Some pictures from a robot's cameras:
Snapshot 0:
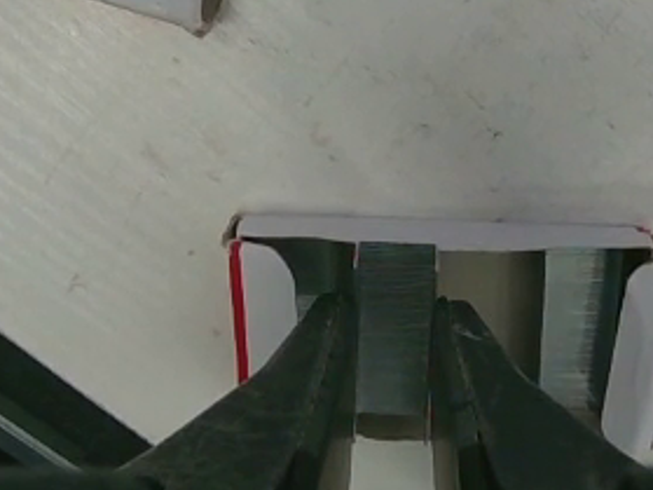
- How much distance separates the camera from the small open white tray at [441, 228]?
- around 14.9cm
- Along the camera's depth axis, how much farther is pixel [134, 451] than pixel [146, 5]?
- around 5.5cm
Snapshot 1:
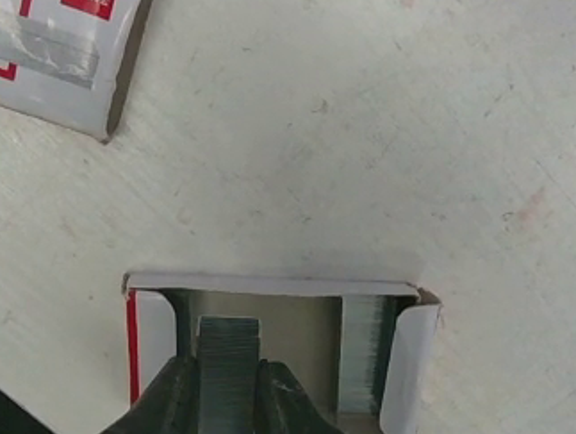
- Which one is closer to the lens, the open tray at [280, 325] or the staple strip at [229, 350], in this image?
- the staple strip
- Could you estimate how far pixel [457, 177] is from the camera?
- around 15.8cm
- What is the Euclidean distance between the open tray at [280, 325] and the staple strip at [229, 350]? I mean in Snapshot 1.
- around 2.8cm
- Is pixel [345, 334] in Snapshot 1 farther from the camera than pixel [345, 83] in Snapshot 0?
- yes
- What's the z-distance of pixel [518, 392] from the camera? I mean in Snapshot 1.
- around 17.7cm
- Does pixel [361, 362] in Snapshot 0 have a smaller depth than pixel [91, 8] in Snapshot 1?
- no
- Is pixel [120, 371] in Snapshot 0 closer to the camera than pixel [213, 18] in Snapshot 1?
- no
